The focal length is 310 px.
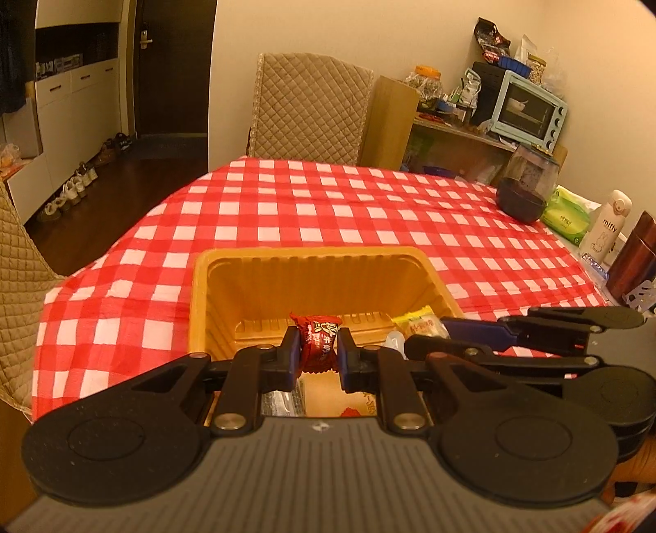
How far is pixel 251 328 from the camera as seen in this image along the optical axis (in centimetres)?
27.5

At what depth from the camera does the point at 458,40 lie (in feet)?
3.531

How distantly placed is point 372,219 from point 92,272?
39.5 cm

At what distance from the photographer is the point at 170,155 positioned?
2.320m

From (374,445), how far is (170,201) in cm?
45.0

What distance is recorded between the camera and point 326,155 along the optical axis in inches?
45.87

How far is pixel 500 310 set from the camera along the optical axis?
34.4 cm

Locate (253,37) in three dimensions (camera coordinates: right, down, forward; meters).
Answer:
(-0.276, -0.933, 1.021)

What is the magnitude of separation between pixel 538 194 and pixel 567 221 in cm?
15.9

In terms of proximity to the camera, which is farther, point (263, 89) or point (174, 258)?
point (263, 89)

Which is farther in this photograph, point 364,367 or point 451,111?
point 451,111

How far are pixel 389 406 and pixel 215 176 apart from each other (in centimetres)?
50.8

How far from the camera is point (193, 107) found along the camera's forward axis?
98.81 inches

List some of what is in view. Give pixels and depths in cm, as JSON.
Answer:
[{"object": "toaster oven", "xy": [529, 111], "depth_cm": 105.5}, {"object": "red checked tablecloth", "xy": [328, 205], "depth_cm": 46.5}, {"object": "dark jar", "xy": [527, 189], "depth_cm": 53.1}, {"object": "red candy wrapper", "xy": [319, 342], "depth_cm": 13.7}, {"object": "orange plastic tray", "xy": [312, 263], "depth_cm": 26.9}]

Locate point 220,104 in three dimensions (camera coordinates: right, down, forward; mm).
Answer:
(-443, -691, 1193)

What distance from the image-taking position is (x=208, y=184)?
473mm

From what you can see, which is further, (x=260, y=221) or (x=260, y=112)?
(x=260, y=112)

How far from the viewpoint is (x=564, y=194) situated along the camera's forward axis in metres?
0.571
